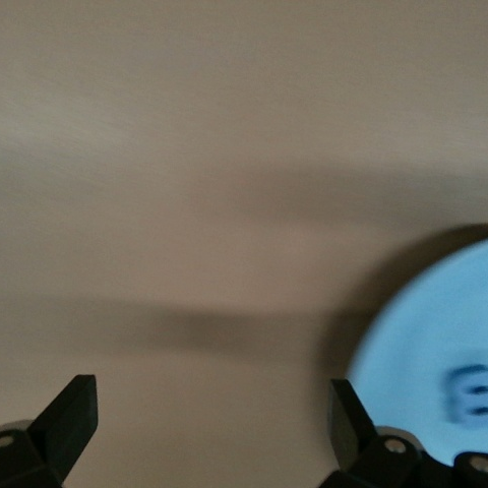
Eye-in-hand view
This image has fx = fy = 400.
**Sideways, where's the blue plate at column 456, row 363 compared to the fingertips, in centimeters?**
13.7 cm right

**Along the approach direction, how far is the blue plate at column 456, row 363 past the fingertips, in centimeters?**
roughly 6.1 cm

